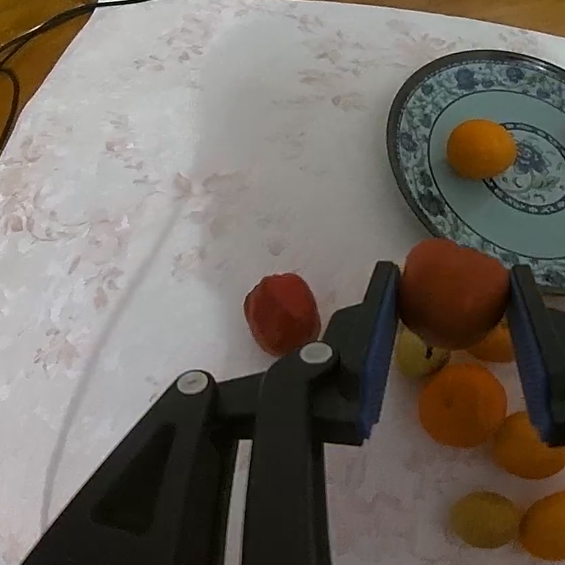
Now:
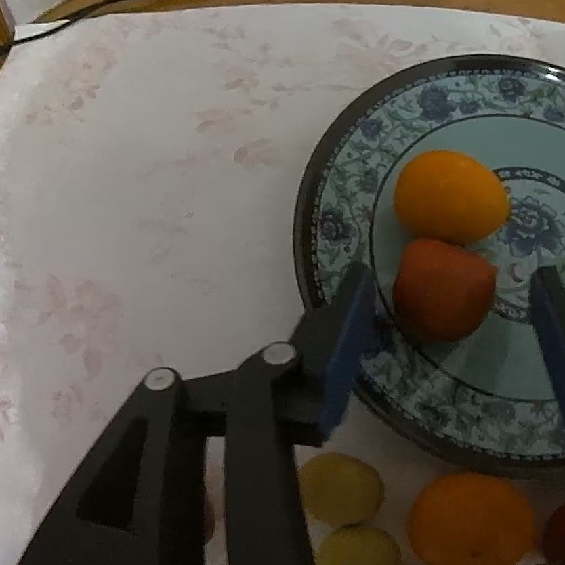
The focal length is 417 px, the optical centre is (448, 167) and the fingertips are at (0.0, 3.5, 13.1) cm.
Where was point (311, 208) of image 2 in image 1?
[395, 129]
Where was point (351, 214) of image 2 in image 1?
[417, 137]
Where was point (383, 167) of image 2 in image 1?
[434, 114]
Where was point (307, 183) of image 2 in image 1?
[392, 116]
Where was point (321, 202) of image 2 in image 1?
[400, 126]
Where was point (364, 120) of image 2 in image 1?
[423, 84]
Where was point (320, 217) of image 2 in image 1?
[400, 135]
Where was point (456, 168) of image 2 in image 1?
[480, 121]
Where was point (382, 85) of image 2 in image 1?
[431, 64]
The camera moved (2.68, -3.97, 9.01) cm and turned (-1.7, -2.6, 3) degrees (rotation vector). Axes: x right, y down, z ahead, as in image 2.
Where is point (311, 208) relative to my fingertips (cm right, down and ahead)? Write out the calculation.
Same point in image 1: (395, 129)
Lens distortion: small
With the camera's turn undone = (395, 129) rotated by (1.7, 2.6, -3) degrees = (412, 119)
Parallax in x = 412 − 311 = 101 px
Pixels from centre = 412 − 448 = -36 px
Depth = (focal length × move right − pixels from centre × move ahead) ÷ parallax = (417 × 2.68 − (-36) × 9.01) ÷ 101 = (1117.56 − (-324.36)) ÷ 101 = 1441.92 ÷ 101 = 14.3 cm
Right of the camera ≈ -4.9 cm
Down from the camera ≈ 1.5 cm
From the fingertips = (right, down, depth) − fingertips = (-4.9, 1.5, 14.3) − (0.0, 3.5, 13.1) = (-4.9, -2.0, 1.2) cm
Between the fingers? no
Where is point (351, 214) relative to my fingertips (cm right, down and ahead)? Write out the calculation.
Same point in image 1: (417, 137)
Lens distortion: small
With the camera's turn undone = (417, 137) rotated by (1.7, 2.6, -3) degrees = (434, 126)
Parallax in y = 126 − 214 = -88 px
Pixels from centre = 126 − 167 = -41 px
Depth = (focal length × move down − pixels from centre × move ahead) ÷ parallax = (417 × (-3.97) − (-41) × 9.01) ÷ (-88) = (-1655.49 − (-369.41)) ÷ (-88) = -1286.08 ÷ (-88) = 14.6 cm
Right of the camera = (x − centre x) × depth ÷ focal length = (351 − 448) × 14.6 ÷ 417 = -3.4 cm
Down from the camera = (y − centre y) × depth ÷ focal length = (214 − 167) × 14.6 ÷ 417 = 1.6 cm
From the fingertips = (right, down, depth) − fingertips = (-3.4, 1.6, 14.6) − (0.0, 3.5, 13.1) = (-3.4, -1.9, 1.5) cm
Between the fingers? no
